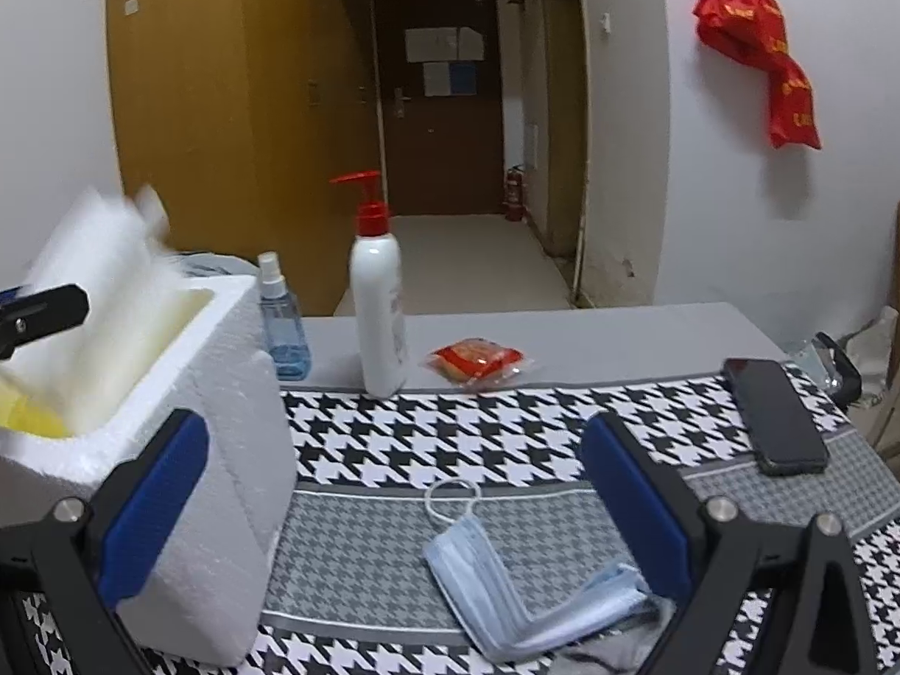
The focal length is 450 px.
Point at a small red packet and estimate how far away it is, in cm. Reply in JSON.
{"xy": [476, 362], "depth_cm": 40.9}
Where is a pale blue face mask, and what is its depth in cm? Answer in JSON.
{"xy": [472, 578], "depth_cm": 20.6}
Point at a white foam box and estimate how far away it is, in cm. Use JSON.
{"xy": [198, 608], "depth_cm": 14.4}
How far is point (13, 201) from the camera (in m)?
0.932
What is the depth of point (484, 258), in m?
2.887
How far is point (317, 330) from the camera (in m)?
0.536
